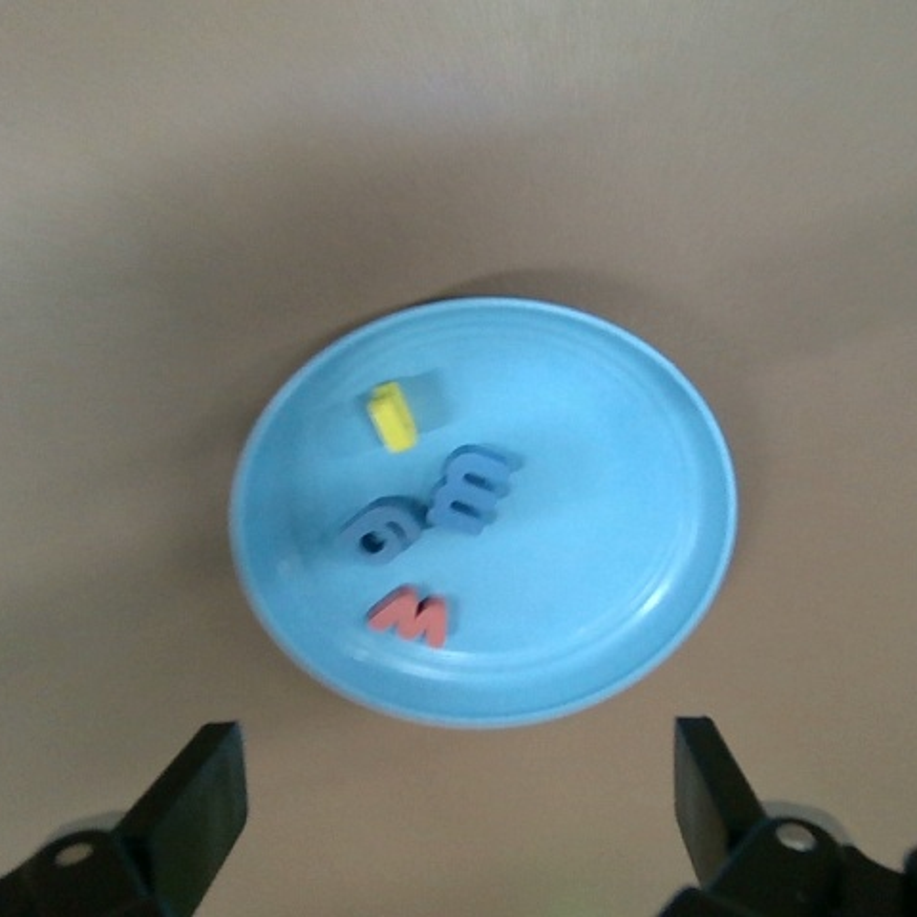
<question>is the blue plate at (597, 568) on the gripper's right side</question>
<answer>Yes.</answer>
<question>Forward distance along the gripper's pointing direction, fingertips to the blue plate (mm)? Number only.</question>
<answer>166</answer>
